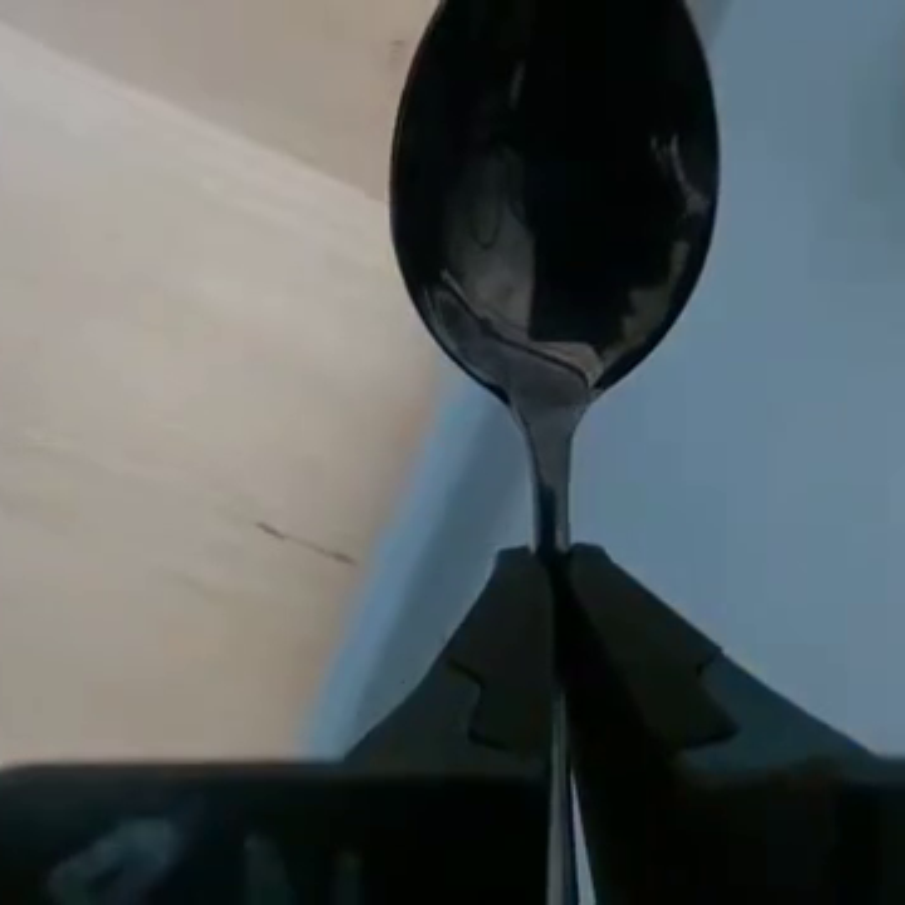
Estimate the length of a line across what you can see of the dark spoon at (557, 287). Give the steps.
Actual size ≈ 3.3 cm
Endpoints: (408, 287), (692, 287)
Apparent size = 692 - 408 = 284 px
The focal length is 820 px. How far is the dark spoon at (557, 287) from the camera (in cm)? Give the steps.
Distance = focal length * actual size / apparent size = 820 * 3.3 / 284 = 9.5 cm
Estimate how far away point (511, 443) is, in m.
0.166
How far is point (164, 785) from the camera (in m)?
0.034
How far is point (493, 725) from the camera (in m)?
0.061
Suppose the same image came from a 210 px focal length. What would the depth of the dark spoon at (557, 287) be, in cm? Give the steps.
Distance = focal length * actual size / apparent size = 210 * 3.3 / 284 = 2.4 cm
